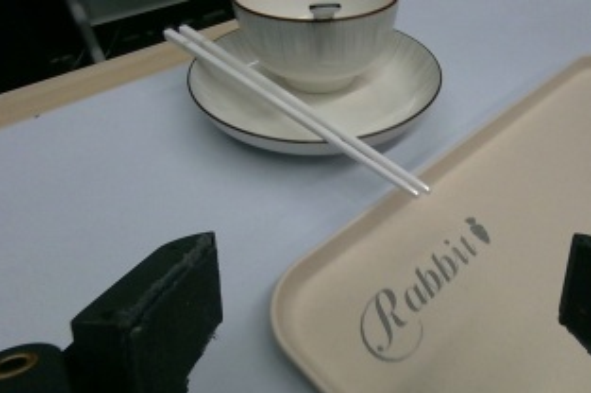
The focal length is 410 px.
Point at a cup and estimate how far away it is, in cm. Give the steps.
Pixel: (318, 42)
Edges: (250, 46), (384, 46)
Span in pixels = 384 - 250 = 134 px
Physical span ≈ 9.2 cm
Depth = focal length · physical span / span in pixels = 410 · 9.2 / 134 = 28.1 cm
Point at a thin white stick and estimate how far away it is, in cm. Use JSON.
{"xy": [250, 80], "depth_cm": 27.6}
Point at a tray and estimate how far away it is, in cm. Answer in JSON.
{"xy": [420, 333], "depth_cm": 19.2}
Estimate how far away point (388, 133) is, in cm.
25.0
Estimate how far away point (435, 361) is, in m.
0.184
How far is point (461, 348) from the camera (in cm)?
18.8
